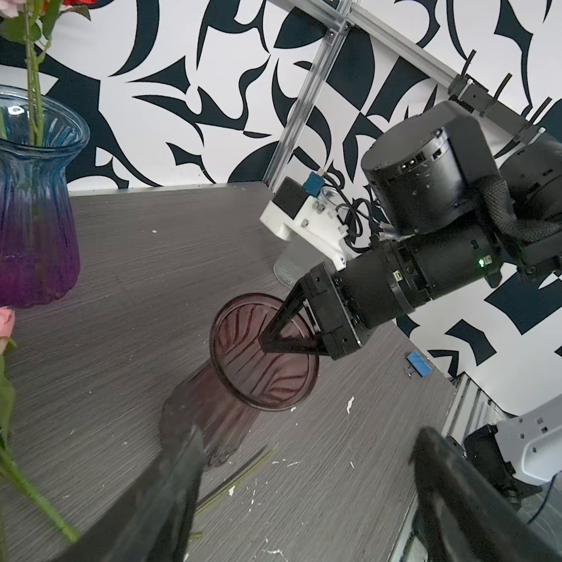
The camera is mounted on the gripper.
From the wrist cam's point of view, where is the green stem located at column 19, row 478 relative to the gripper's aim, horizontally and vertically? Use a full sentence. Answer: To point right at the green stem located at column 19, row 478, I need to shift 0.254 m to the left and 0.196 m down.
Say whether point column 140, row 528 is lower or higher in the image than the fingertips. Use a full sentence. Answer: In the image, point column 140, row 528 appears lower than the fingertips.
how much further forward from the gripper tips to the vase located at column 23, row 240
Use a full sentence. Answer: Along where the gripper points, the separation between its tips and the vase located at column 23, row 240 is 0.267 m.
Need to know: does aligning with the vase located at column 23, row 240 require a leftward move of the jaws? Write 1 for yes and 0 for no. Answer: 1
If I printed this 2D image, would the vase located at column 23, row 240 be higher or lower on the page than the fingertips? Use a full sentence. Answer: The vase located at column 23, row 240 is higher in the 2D image.
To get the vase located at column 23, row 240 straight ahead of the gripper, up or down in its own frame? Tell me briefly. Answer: The gripper should go down.
